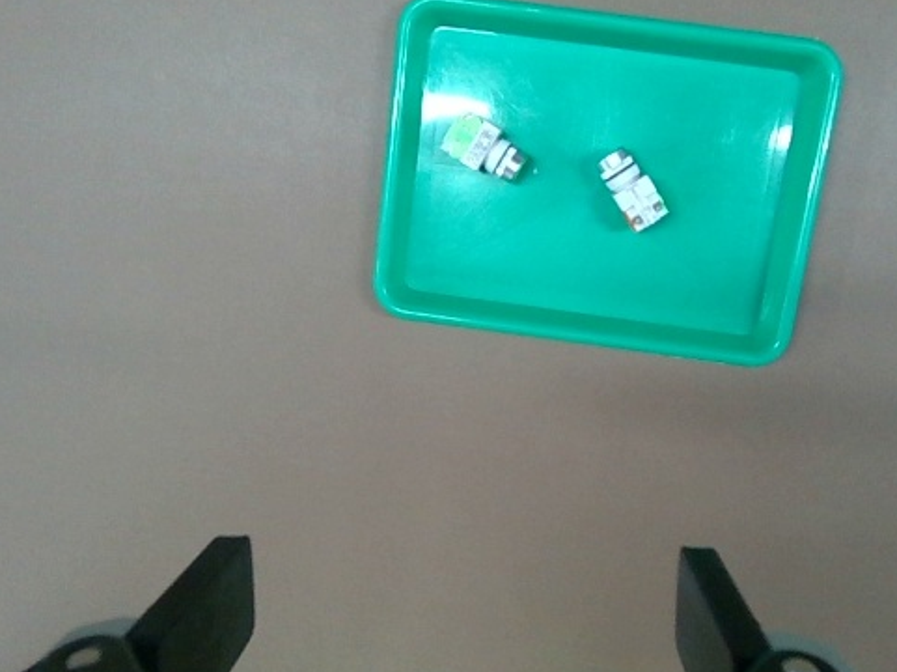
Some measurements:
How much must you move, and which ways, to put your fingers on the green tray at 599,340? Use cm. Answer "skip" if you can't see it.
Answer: Roughly 8.1 cm right, 0.4 cm up and 42.4 cm forward.
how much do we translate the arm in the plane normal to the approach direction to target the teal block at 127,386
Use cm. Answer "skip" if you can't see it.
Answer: skip
